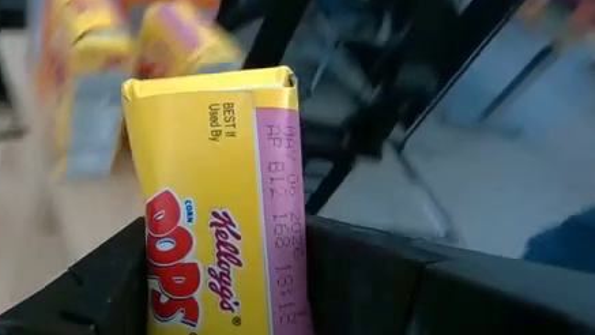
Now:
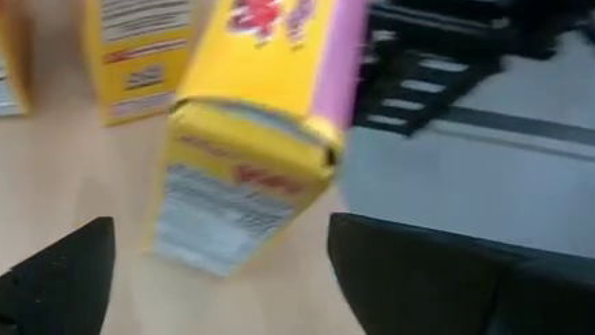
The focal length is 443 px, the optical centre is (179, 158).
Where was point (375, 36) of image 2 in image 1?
hidden
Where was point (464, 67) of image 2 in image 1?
[331, 166]
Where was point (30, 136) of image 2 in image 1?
[110, 188]
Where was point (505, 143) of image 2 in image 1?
hidden
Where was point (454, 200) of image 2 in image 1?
hidden
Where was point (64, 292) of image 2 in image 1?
on the gripper
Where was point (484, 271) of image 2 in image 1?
on the gripper
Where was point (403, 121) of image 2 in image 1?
hidden
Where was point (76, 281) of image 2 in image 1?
on the gripper
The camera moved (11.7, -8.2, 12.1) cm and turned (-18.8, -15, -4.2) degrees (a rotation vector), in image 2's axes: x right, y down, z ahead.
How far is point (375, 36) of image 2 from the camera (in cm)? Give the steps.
Same point in image 1: hidden, so can't triangulate
Estimated depth ≈ 46.7 cm
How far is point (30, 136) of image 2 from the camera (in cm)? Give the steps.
Same point in image 1: (110, 188)
Lens distortion: small
Without the rotation = (110, 188) rotated by (18.8, 15, 4.2) degrees = (231, 38)
Shift in x = 231 - 30 = 201 px
Pixels from centre = 231 - 179 = 52 px
Depth = (focal length * move right - pixels from centre * move ahead) / shift = (443 * 11.7 - 52 * 12.1) / 201 = (5183.1 - 629.2) / 201 = 4553.9 / 201 = 22.7 cm
